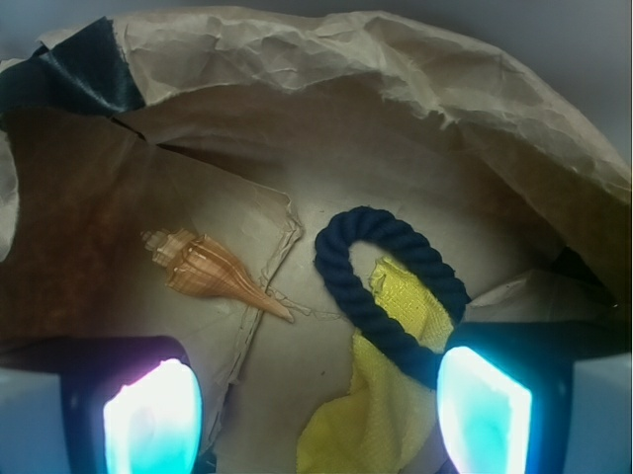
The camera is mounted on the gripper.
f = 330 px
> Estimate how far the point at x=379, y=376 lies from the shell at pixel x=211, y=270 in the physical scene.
That's roughly 10 centimetres.
